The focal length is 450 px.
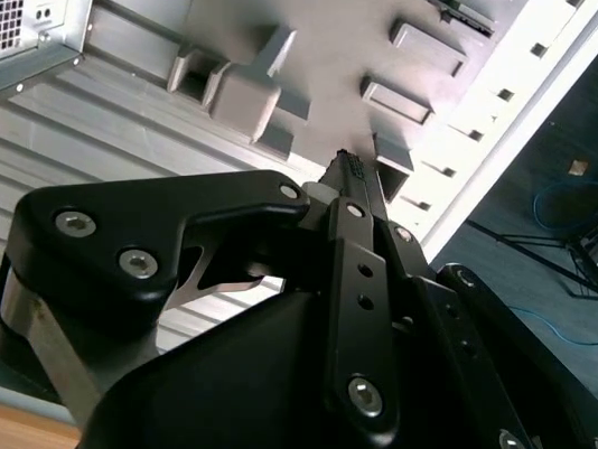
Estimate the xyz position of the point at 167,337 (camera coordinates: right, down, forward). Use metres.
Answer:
(-0.154, 0.132, 0.531)

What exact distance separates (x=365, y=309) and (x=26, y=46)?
322mm

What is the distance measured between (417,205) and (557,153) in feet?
3.421

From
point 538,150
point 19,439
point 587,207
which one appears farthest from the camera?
point 587,207

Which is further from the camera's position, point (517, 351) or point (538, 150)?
point (538, 150)

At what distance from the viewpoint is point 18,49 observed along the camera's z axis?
29.2 centimetres

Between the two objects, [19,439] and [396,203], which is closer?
[396,203]

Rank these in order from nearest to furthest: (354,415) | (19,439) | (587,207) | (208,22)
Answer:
(354,415) → (208,22) → (19,439) → (587,207)

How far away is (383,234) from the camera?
0.126 meters

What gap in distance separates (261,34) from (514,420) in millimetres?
318

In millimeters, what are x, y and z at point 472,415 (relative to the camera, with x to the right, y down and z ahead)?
(28, 31, 70)

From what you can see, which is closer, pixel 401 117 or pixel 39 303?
pixel 39 303

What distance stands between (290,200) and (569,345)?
1.912 m

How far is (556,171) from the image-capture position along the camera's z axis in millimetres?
1253

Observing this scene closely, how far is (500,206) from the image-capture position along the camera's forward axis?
133.1 cm

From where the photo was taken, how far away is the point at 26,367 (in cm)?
9.2

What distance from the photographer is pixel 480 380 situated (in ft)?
0.258

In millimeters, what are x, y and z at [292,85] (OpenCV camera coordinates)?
(-5, -110, 350)

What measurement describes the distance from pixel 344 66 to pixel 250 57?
0.073 metres

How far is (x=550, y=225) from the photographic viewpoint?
1355 millimetres

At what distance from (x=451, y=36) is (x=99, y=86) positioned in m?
0.286

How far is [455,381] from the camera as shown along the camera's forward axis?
0.077m

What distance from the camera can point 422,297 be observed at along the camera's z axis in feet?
0.320
